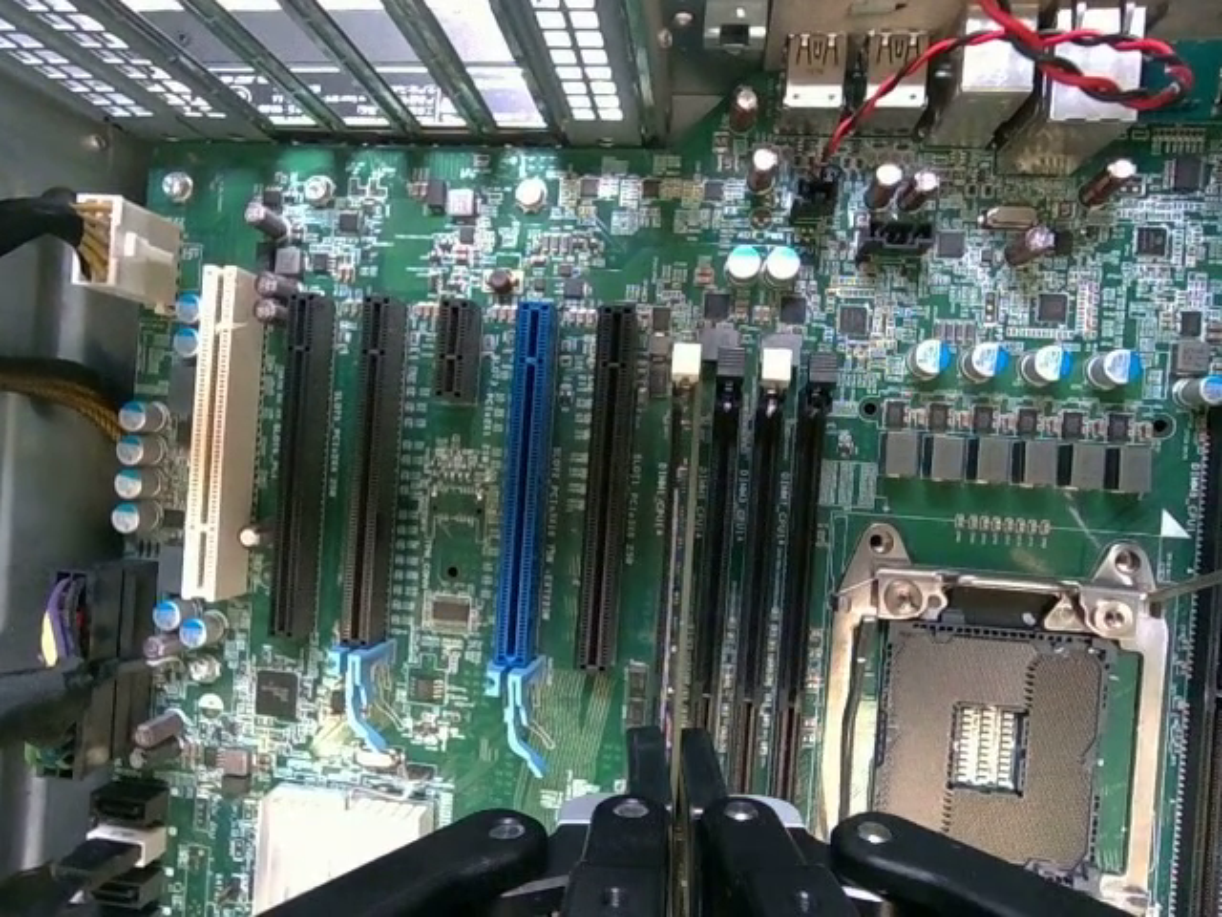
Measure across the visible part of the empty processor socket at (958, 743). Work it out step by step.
Physical size ≈ 5.1 cm
Edges: (877, 736), (1095, 756)
Size in the image = sqrt((1095 - 877)^2 + (756 - 736)^2) = 219 px
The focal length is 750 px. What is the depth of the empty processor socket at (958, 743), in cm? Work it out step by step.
Distance = focal length * physical size / size in the image = 750 * 5.1 / 219 = 17.5 cm
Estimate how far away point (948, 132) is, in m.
0.18
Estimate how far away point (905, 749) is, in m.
0.18
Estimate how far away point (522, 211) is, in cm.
19.7
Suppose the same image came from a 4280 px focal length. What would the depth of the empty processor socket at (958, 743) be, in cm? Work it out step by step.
Distance = focal length * physical size / size in the image = 4280 * 5.1 / 219 = 99.7 cm
